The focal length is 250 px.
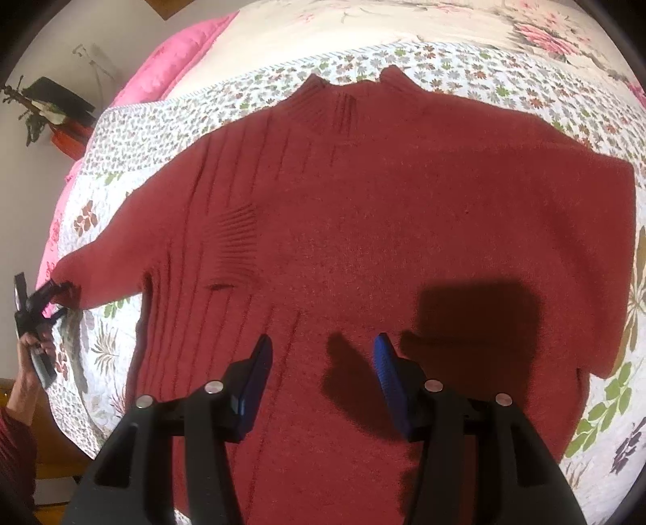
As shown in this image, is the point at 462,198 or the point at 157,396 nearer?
the point at 462,198

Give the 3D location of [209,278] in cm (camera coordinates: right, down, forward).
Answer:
(-10.4, 0.4, 21.2)

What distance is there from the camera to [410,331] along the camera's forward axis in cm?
15.2

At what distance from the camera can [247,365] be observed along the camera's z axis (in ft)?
0.301

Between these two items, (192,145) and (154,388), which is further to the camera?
(192,145)

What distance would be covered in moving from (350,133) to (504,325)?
0.194 metres

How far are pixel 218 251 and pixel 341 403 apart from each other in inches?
6.48

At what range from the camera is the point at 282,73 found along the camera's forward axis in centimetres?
25.0

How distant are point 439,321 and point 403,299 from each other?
2.8 cm

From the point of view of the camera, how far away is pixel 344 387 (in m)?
0.158

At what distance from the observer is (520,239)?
0.418 ft

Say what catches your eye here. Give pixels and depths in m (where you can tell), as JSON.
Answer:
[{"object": "dark red ribbed sleeve", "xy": [14, 452]}, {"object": "white floral quilt", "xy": [597, 436]}, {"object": "dark red knitted sweater", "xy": [383, 242], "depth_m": 0.168}]

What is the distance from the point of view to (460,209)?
0.149 m

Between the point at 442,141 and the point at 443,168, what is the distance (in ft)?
0.080

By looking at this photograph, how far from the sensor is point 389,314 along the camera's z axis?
6.23 inches

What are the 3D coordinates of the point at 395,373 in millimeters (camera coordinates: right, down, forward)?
(28, 38, 88)

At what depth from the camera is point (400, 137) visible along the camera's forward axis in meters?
0.172

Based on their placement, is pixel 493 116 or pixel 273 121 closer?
pixel 493 116
